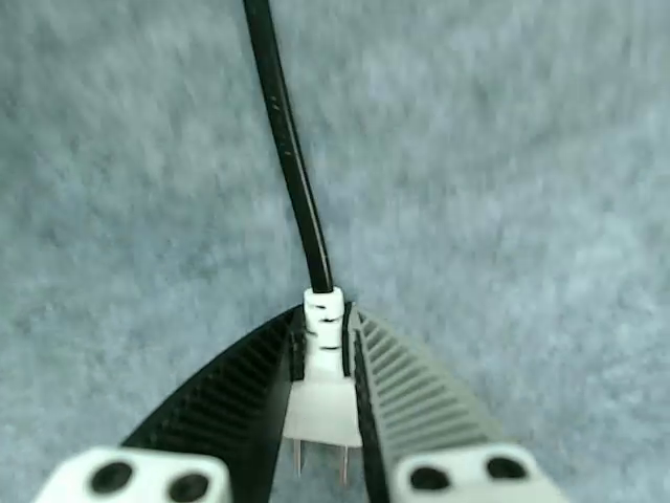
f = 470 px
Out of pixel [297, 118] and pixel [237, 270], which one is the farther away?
pixel [237, 270]
